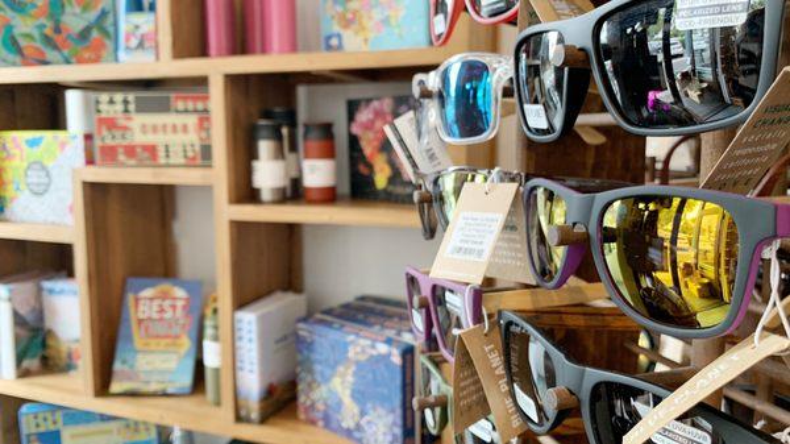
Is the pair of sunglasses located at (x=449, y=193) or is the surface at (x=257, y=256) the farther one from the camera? surface at (x=257, y=256)
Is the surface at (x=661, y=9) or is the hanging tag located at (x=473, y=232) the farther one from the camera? hanging tag located at (x=473, y=232)
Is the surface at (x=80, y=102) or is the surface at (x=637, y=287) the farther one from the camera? surface at (x=80, y=102)
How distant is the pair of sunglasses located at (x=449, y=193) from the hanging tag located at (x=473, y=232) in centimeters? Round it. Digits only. 6
